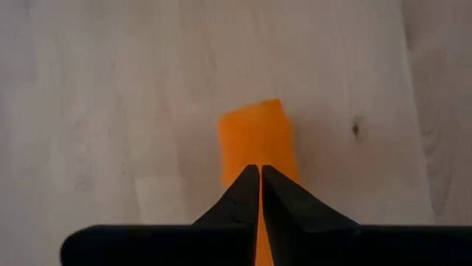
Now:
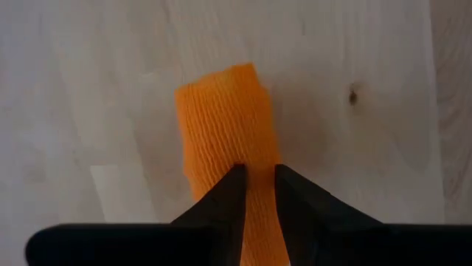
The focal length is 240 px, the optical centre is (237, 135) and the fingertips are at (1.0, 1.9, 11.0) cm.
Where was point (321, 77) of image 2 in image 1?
[330, 112]
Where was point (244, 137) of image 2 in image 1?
[271, 157]
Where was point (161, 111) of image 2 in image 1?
[202, 135]
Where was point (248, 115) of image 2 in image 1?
[274, 139]
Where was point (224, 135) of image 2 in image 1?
[255, 155]
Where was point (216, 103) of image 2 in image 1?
[249, 129]
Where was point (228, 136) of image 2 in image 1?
[259, 156]
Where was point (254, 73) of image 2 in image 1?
[280, 106]
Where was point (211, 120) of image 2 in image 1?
[245, 142]
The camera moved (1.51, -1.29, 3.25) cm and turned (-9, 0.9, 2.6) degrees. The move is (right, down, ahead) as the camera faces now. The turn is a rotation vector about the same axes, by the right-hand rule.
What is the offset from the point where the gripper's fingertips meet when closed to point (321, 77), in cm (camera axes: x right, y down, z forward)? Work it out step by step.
Same point in image 1: (330, 112)
Lens distortion: small
With the camera's turn undone = (330, 112) rotated by (9, -0.9, -2.6) degrees = (326, 69)
Parallax in y = 69 − 77 = -8 px, too small to triangulate
Depth by eye ≈ 11.9 cm
Right of the camera = (x − centre x) × depth / focal length = (321 − 237) × 11.9 / 240 = 4.2 cm
Down from the camera = (y − centre y) × depth / focal length = (77 − 135) × 11.9 / 240 = -2.9 cm
Offset = (right, down, depth) − fingertips = (4.2, -2.9, 11.9) − (1.0, 1.9, 11.0) = (3.2, -4.8, 0.9) cm
Would the fingertips close on that exact spot? no
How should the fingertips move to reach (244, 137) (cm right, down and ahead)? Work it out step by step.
Same point in image 1: (271, 157)
Lens distortion: small
With the camera's turn undone = (271, 157) rotated by (9, -0.9, -2.6) degrees = (267, 118)
Parallax in x = 267 − 244 = 23 px
Pixels from centre = 267 − 237 = 30 px
Depth = (focal length × move right − pixels from centre × move ahead) / parallax = (240 × 1.51 − 30 × 3.25) / 23 = (362.4 − 97.5) / 23 = 264.9 / 23 = 11.5 cm
Right of the camera = (x − centre x) × depth / focal length = (244 − 237) × 11.5 / 240 = 0.3 cm
Down from the camera = (y − centre y) × depth / focal length = (137 − 135) × 11.5 / 240 = 0.1 cm
Offset = (right, down, depth) − fingertips = (0.3, 0.1, 11.5) − (1.0, 1.9, 11.0) = (-0.7, -1.8, 0.5) cm
Would the fingertips close on that exact spot? maybe
